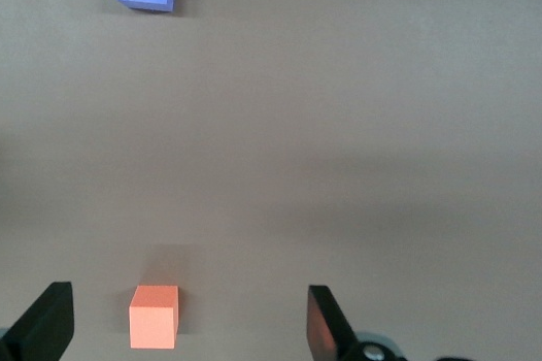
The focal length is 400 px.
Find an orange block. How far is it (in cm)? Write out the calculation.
Pixel: (154, 304)
Edge pixels: (130, 317), (177, 317)
Size in the image = 177 - 130 = 47 px
Actual size ≈ 6.4 cm
Depth = focal length · actual size / size in the image = 400 · 6.4 / 47 = 54.5 cm
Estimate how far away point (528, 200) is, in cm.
57.4
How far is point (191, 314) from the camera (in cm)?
60.4
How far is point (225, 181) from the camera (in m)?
0.57
